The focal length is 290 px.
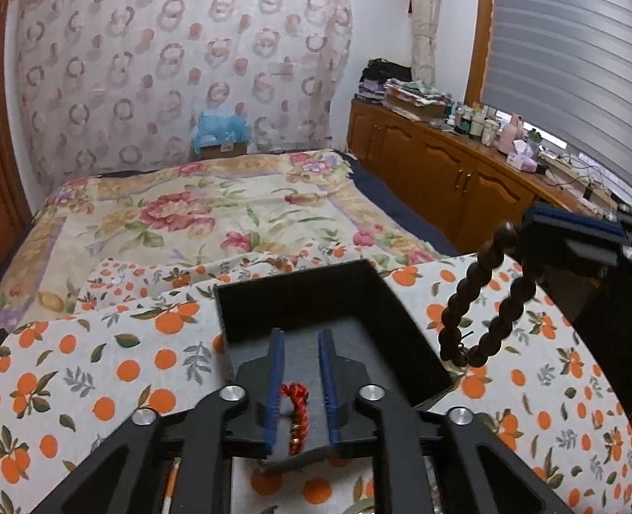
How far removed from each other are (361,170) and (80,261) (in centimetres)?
122.2

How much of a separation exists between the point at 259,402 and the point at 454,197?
1.56 metres

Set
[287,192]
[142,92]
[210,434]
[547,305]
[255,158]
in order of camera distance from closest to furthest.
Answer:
1. [210,434]
2. [547,305]
3. [287,192]
4. [255,158]
5. [142,92]

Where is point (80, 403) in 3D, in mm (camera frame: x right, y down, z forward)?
(-187, 116, 152)

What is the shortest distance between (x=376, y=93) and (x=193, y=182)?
147.7 centimetres

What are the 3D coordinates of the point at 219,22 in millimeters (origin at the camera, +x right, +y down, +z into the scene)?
(-579, -1480, 1308)

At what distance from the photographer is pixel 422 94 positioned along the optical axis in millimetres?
1404

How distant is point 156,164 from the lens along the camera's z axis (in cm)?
169.4

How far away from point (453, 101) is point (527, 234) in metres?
1.90

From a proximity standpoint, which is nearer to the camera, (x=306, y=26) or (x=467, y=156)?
(x=467, y=156)

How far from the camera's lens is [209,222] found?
86.6 cm

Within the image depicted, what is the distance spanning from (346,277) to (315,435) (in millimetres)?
128

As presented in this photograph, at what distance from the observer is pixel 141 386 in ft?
0.59

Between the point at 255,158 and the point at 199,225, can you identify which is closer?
the point at 199,225

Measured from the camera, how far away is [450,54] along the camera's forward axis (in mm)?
1504

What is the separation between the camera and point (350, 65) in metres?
1.83

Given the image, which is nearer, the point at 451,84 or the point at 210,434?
the point at 210,434

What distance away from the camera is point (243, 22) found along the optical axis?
1.36 meters

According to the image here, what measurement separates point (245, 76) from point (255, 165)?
0.90m

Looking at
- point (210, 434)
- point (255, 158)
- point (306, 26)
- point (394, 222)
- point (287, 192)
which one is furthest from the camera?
point (306, 26)

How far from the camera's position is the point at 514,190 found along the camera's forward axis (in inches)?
41.74

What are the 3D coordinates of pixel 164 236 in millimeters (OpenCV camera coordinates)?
(-451, -62, 784)

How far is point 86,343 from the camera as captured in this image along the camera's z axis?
0.632 ft
